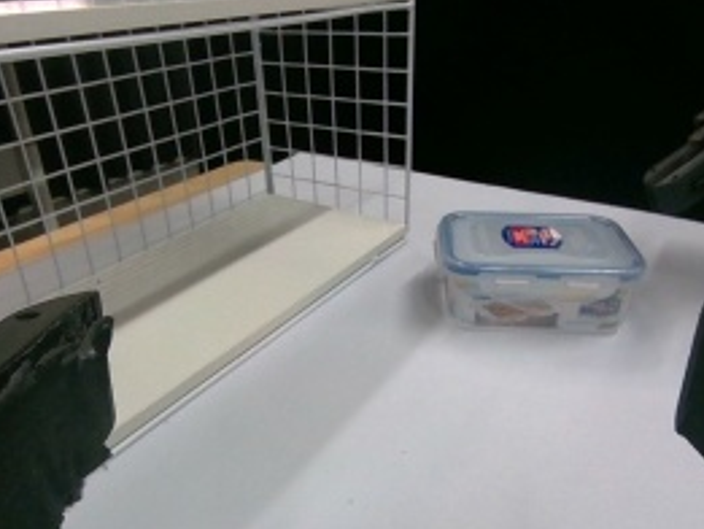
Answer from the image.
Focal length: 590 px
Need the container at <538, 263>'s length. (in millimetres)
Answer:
approximately 122 millimetres
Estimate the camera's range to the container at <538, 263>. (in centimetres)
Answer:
approximately 35.9 centimetres
